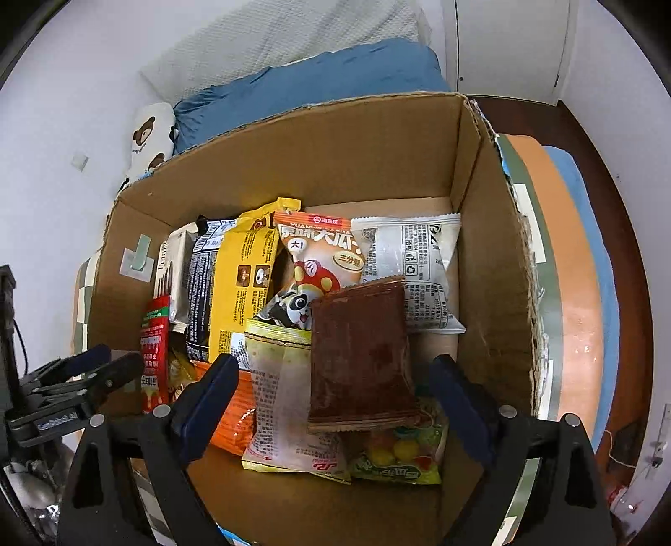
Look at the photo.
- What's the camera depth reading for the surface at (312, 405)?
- 6.1 in
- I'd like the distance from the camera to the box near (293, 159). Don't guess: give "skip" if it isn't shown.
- 7.1 in
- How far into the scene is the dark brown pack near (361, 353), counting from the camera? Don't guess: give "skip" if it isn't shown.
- 6.0 in
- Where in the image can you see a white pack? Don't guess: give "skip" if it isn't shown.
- (416, 269)
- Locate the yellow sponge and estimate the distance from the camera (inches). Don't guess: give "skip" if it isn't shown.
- skip
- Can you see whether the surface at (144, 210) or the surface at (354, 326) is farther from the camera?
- the surface at (144, 210)
